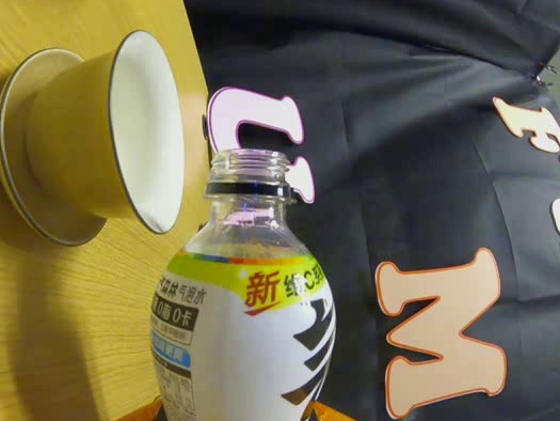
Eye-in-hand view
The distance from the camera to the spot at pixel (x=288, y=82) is 955 millimetres.
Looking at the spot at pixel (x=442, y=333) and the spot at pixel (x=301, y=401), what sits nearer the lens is the spot at pixel (x=301, y=401).
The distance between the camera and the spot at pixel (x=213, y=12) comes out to 742 millimetres.
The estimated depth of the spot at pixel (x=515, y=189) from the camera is 883 millimetres.
